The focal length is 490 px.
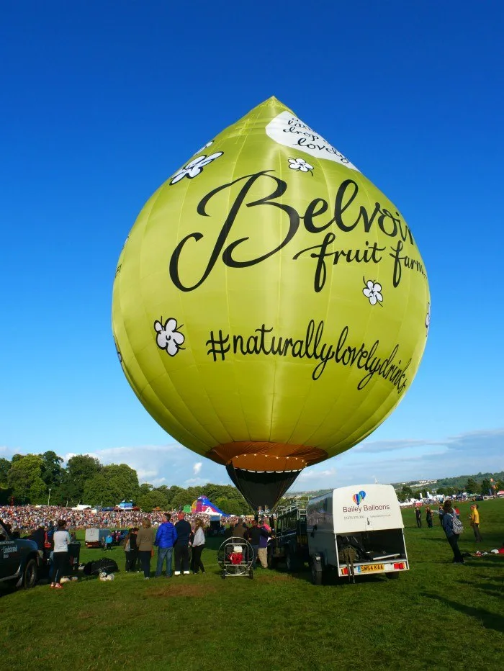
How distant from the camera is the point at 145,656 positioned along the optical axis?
6230mm

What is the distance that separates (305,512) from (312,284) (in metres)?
6.86

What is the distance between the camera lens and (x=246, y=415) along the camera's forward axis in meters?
14.8

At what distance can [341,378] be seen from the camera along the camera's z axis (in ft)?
48.8

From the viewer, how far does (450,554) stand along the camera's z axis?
48.0 feet

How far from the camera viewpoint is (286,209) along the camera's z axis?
1457 cm

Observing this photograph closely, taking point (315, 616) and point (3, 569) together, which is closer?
point (315, 616)

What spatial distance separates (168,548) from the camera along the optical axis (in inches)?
503

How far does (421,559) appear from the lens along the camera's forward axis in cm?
1385

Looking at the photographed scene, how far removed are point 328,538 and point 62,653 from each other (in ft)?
20.6

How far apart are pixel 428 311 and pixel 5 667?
16.4m

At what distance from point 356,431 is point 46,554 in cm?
1091

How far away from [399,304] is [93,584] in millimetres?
11802

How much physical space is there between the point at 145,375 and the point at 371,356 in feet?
24.4

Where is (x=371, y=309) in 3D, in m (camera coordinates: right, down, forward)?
(3.62, -0.80, 14.92)

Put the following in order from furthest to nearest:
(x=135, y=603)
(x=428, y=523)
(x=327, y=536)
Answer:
(x=428, y=523), (x=327, y=536), (x=135, y=603)

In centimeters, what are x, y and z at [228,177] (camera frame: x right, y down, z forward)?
(-74, -502, 1559)

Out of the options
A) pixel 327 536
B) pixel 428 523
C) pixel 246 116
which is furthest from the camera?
pixel 428 523

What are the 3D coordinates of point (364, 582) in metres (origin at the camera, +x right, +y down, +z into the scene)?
(2.52, 5.53, 10.98)

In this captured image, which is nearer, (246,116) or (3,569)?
(3,569)

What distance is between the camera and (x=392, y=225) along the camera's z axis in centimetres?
1677

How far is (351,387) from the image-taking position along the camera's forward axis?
15.3 metres
